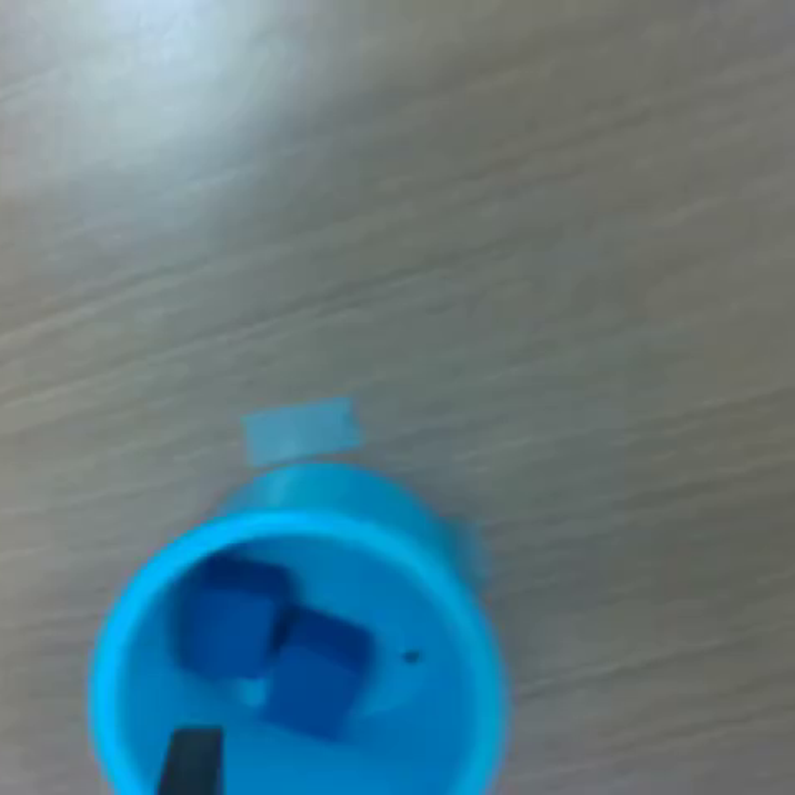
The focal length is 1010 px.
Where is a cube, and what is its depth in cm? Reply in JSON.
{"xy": [318, 674], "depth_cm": 29.1}
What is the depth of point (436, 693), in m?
0.293
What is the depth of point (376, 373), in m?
0.298
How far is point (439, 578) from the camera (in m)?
0.232
